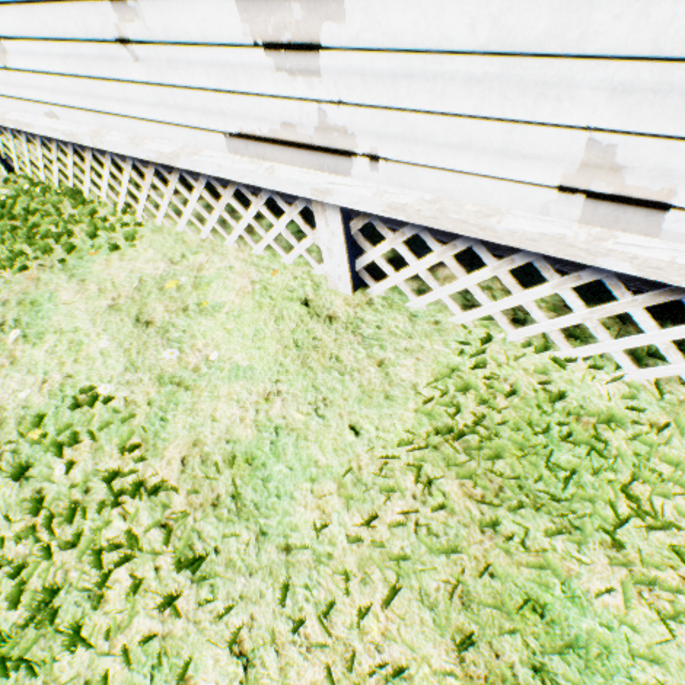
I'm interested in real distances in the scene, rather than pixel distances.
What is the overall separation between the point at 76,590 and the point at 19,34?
12.4ft

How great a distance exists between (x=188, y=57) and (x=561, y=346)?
259cm

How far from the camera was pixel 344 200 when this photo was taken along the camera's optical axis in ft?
8.13

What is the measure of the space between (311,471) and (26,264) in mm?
3483

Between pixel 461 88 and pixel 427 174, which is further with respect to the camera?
pixel 427 174

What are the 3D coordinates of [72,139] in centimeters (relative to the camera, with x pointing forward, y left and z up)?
(362, 224, 168)

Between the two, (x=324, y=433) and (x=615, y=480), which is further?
(x=324, y=433)

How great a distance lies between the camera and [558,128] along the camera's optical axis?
5.92 feet

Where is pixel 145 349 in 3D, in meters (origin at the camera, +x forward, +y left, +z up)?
(3.17, 1.40, -0.05)

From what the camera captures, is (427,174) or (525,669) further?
(427,174)

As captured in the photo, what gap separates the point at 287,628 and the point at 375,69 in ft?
7.91

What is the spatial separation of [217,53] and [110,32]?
0.89 metres

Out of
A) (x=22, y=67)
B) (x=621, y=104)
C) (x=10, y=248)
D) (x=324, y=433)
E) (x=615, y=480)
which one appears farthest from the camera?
(x=10, y=248)

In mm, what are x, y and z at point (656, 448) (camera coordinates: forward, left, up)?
(2317, -1429, -486)

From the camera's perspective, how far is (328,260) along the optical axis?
3.10 metres

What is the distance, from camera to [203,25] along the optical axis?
229 centimetres

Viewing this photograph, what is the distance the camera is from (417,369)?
2784 millimetres

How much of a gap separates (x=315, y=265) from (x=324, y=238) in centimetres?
45

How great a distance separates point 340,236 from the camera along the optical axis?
287cm

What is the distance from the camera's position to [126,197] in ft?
14.0

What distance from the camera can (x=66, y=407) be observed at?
9.45 ft

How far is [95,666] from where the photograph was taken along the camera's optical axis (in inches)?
77.1

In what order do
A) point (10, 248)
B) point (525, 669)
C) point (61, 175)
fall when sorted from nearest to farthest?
point (525, 669) → point (10, 248) → point (61, 175)
